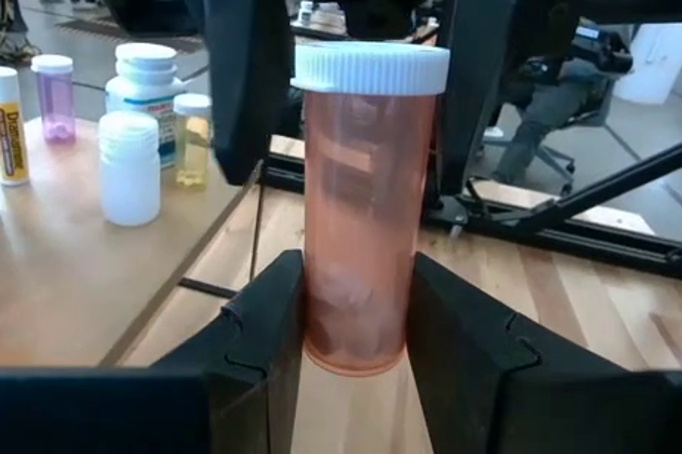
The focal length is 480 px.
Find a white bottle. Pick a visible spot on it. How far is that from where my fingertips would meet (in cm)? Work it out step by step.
Where the fingertips would meet: at (361, 275), depth ≈ 11.0 cm
White bottle: at (130, 172), depth ≈ 27.0 cm
Ahead = object depth − fingertip depth = 27.0 − 11.0 = 16.0 cm
Right of the fingertips ≈ -11.5 cm
Down from the fingertips ≈ -3.0 cm
Straight-line distance = √(ahead² + right² + down²) = √(16.0² + (-11.5)² + (-3.0)²) = 19.9 cm
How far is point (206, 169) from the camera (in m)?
0.347
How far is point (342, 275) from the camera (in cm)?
9.0
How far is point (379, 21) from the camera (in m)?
0.146
